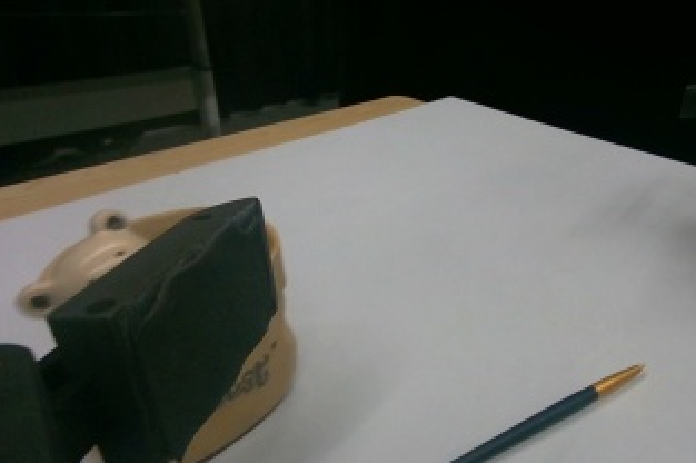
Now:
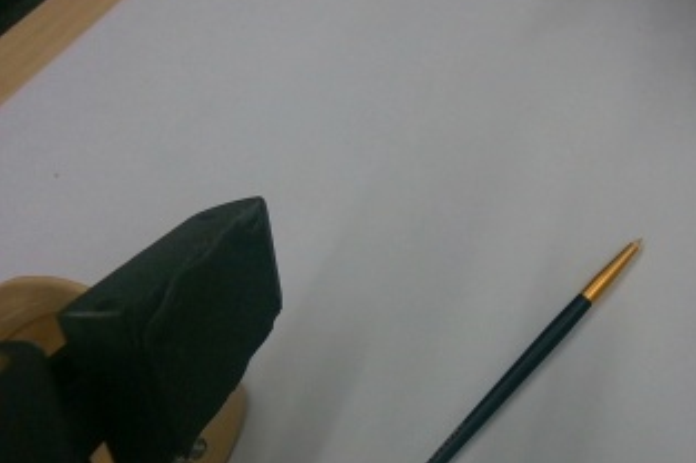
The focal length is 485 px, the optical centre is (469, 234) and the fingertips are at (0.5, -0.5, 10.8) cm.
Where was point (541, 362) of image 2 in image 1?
[550, 427]
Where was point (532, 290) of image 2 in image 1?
[550, 376]
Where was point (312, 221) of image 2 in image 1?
[373, 297]
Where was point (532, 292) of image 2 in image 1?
[550, 378]
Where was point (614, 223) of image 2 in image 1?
[623, 352]
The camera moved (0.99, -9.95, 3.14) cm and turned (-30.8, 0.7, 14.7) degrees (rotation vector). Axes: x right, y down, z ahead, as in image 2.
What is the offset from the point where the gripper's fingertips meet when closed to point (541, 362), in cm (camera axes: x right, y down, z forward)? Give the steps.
Same point in image 1: (550, 427)
Lens distortion: small
Without the rotation = (550, 427) rotated by (30.8, -0.7, -14.7) degrees = (551, 134)
Disparity in y = 134 − 362 = -228 px
Pixels from centre = 134 − 234 = -100 px
Depth = (focal length × move down − pixels from centre × move ahead) / disparity = (485 × (-9.95) − (-100) × 3.14) / (-228) = (-4825.75 − (-314)) / (-228) = -4511.75 / (-228) = 19.8 cm
Right of the camera = (x − centre x) × depth / focal length = (541 − 469) × 19.8 / 485 = 2.9 cm
Down from the camera = (y − centre y) × depth / focal length = (362 − 234) × 19.8 / 485 = 5.2 cm
Offset = (right, down, depth) − fingertips = (2.9, 5.2, 19.8) − (0.5, -0.5, 10.8) = (2.4, 5.7, 9.0) cm
Between the fingers? no
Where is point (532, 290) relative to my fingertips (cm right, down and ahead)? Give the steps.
Same point in image 1: (550, 376)
Lens distortion: small
Without the rotation = (550, 376) rotated by (30.8, -0.7, -14.7) degrees = (543, 87)
Disparity in y = 87 − 290 = -203 px
Pixels from centre = 87 − 234 = -147 px
Depth = (focal length × move down − pixels from centre × move ahead) / disparity = (485 × (-9.95) − (-147) × 3.14) / (-203) = (-4825.75 − (-461.58)) / (-203) = -4364.17 / (-203) = 21.5 cm
Right of the camera = (x − centre x) × depth / focal length = (532 − 469) × 21.5 / 485 = 2.8 cm
Down from the camera = (y − centre y) × depth / focal length = (290 − 234) × 21.5 / 485 = 2.5 cm
Offset = (right, down, depth) − fingertips = (2.8, 2.5, 21.5) − (0.5, -0.5, 10.8) = (2.3, 3.0, 10.7) cm
Between the fingers? no
